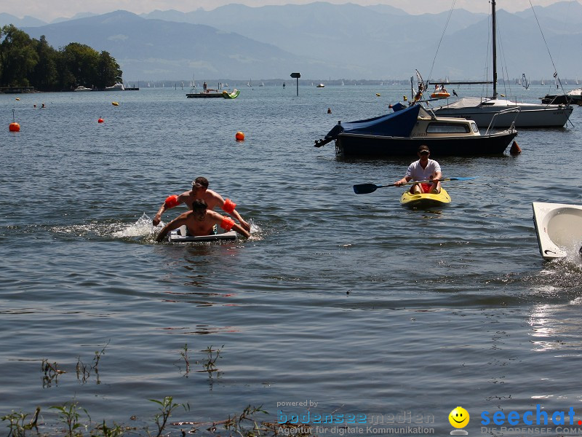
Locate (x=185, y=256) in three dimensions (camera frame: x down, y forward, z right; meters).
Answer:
(0.63, 12.87, -1.74)

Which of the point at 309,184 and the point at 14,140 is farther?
the point at 14,140

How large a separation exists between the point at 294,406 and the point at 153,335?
2634mm

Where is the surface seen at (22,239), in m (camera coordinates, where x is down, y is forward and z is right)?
(0.40, 14.37, -4.96)

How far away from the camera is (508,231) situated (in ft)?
48.6

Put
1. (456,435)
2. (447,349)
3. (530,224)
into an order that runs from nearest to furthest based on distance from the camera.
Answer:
(456,435) → (447,349) → (530,224)

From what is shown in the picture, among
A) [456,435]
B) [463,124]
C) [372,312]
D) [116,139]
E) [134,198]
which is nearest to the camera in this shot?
[456,435]

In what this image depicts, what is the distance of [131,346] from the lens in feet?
26.1

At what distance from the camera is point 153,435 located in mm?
5612

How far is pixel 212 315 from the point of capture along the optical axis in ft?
30.6

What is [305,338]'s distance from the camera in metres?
8.29

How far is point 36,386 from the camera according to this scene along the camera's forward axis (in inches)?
267

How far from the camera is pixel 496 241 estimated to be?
13.9 meters

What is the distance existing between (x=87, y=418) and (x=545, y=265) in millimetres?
7814

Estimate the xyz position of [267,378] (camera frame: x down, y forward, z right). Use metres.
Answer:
(1.43, 6.96, -0.21)

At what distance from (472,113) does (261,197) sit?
2383cm

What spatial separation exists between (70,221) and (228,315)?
8.12 meters

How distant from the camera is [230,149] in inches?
1362

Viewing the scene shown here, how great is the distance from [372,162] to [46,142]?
60.8 feet

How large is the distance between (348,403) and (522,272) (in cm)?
595

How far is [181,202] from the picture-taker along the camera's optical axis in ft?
48.0

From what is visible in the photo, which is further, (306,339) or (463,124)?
(463,124)

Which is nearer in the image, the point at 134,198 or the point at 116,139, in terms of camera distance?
the point at 134,198
